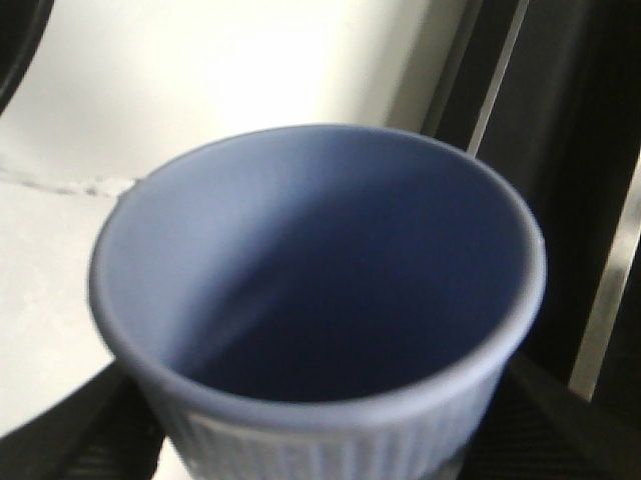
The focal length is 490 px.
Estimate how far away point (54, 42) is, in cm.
35.2
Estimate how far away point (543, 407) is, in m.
0.078
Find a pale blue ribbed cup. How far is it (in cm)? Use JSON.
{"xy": [321, 290], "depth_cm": 13.6}
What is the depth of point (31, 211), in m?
0.342
